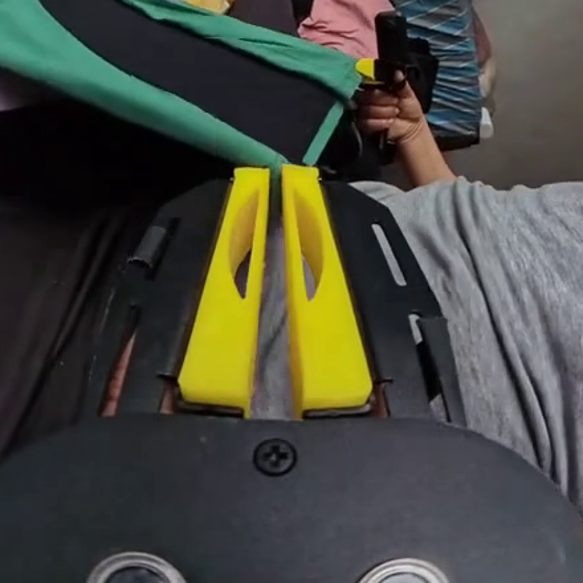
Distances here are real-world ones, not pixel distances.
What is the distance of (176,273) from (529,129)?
2.674 m

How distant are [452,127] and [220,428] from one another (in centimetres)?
192.3

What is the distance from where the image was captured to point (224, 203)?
103 millimetres

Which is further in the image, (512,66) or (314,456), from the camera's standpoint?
(512,66)

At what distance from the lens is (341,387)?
7.3cm

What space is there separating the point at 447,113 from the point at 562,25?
3.234ft

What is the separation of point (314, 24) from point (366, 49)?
18.7cm

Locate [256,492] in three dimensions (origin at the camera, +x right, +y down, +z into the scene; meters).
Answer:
(-0.005, 0.031, 0.054)

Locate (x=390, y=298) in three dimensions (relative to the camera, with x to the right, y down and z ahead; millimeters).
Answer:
(22, 2, 85)

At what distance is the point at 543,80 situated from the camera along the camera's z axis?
1689 mm

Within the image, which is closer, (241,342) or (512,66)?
(241,342)

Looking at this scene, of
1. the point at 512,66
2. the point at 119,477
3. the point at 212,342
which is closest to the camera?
the point at 119,477

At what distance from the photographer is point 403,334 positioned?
0.261ft

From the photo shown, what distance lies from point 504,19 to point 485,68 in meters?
0.343

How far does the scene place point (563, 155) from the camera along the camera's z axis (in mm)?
2114

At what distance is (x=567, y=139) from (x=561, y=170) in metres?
0.276

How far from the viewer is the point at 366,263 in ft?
0.299

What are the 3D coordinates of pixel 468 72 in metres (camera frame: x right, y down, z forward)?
(0.825, -0.919, 1.355)

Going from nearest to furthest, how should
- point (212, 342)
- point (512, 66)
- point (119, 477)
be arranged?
point (119, 477) < point (212, 342) < point (512, 66)

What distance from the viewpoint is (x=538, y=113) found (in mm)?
1881

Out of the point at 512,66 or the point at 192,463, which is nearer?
the point at 192,463

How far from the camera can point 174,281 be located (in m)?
0.084

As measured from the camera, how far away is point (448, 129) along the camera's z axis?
1.621 meters
